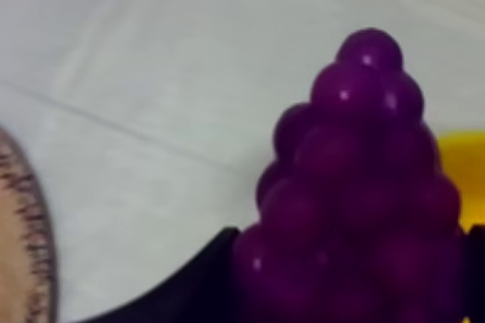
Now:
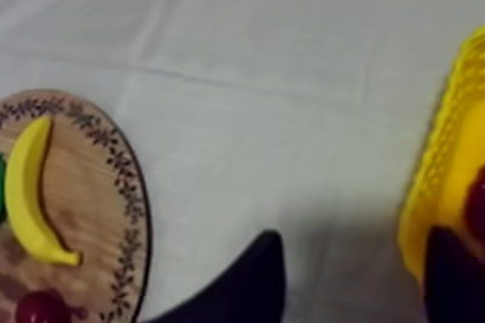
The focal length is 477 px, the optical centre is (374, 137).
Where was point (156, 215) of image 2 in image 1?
[64, 276]
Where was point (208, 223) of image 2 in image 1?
[115, 296]
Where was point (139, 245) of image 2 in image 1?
[44, 309]
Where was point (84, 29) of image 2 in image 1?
[10, 47]
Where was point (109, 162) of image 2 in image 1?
[18, 213]
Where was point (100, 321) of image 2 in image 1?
out of view
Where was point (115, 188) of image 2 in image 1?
[23, 242]
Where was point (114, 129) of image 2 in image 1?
[26, 176]
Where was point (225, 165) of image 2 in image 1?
[135, 234]
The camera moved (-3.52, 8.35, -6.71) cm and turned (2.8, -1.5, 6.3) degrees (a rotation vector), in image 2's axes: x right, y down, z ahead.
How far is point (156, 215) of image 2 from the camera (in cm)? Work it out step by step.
Same point in image 1: (64, 276)
Lens distortion: too large to triangulate
Depth ~ 36.7 cm
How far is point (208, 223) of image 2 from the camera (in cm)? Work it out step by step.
Same point in image 1: (115, 296)
Lens distortion: too large to triangulate
Depth ~ 36.8 cm
